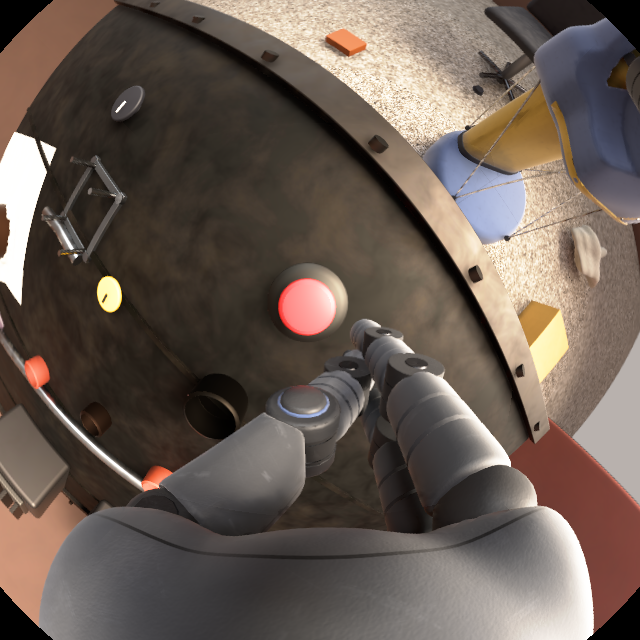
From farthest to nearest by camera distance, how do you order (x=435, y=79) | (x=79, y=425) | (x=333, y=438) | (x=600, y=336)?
(x=600, y=336) > (x=435, y=79) > (x=79, y=425) > (x=333, y=438)

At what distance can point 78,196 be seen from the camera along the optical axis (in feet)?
0.897

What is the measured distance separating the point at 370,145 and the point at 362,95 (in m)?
1.048

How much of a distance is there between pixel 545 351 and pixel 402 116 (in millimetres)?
1407

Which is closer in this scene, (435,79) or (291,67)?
(291,67)

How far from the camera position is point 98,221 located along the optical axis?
0.957 feet

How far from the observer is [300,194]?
30.1cm

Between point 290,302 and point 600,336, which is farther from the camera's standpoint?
point 600,336

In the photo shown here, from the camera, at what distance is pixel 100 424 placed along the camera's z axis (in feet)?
1.174

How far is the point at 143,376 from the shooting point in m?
0.367

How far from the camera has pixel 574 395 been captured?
137.1 centimetres

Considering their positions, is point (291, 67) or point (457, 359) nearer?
point (291, 67)

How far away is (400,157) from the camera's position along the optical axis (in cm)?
26.6

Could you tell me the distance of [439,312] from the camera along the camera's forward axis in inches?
13.67

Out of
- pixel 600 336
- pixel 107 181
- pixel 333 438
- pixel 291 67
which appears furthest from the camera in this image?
pixel 600 336

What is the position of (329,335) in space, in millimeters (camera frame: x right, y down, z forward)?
(13, 21, 345)

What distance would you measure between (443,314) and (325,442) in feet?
1.084

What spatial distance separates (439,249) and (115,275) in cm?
51.0

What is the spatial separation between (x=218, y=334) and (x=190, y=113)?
355 millimetres

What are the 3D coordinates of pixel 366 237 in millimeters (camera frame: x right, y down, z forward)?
(62, -110, 318)

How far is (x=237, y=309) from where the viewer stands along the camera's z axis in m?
0.340

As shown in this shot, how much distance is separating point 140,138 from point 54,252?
30.4cm

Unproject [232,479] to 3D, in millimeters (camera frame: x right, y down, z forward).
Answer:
(-21, 38, 50)
